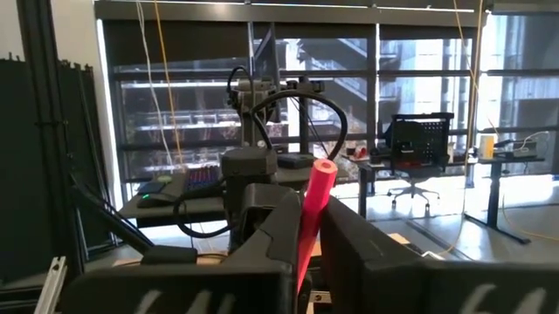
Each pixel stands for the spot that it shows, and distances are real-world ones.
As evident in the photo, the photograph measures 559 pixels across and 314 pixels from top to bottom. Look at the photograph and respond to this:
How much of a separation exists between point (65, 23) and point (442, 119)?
3621 mm

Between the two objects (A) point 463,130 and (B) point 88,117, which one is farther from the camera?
(A) point 463,130

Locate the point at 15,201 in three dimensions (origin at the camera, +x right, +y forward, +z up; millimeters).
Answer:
(-2173, 2264, -348)

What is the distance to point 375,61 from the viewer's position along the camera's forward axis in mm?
3574

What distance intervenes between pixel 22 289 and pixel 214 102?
2.91m

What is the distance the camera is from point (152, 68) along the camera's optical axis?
3.19 m

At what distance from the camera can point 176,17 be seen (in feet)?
10.27

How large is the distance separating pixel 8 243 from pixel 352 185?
3.22m

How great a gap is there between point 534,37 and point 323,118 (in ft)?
10.06

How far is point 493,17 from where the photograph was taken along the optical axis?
3.68 meters

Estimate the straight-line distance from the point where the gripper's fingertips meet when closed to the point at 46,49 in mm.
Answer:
590

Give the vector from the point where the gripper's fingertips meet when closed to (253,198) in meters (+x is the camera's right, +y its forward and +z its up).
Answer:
(-0.038, 0.141, -0.017)

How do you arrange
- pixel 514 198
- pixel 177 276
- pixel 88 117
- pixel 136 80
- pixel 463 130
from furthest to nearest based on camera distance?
pixel 463 130
pixel 514 198
pixel 136 80
pixel 88 117
pixel 177 276

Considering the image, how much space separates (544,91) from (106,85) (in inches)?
220.78

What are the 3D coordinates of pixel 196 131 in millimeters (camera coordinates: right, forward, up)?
(-1044, 3350, 316)

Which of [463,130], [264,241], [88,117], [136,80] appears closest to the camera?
[264,241]

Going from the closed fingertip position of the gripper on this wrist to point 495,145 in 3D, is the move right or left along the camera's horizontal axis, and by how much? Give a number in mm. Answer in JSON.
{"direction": "right", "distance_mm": 1892}

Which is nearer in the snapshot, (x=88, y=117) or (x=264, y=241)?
(x=264, y=241)

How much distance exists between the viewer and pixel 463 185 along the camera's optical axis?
11.787 feet

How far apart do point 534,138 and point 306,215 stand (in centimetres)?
325.9

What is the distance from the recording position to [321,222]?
0.300 feet

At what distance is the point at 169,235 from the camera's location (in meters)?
0.87

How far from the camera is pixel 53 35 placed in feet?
1.60

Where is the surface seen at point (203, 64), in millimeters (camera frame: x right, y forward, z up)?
(-925, 3252, 1071)

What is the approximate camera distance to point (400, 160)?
2270 millimetres

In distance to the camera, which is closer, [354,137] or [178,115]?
[178,115]

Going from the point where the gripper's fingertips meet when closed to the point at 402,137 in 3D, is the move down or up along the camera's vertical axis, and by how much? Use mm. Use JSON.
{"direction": "up", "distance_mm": 181}
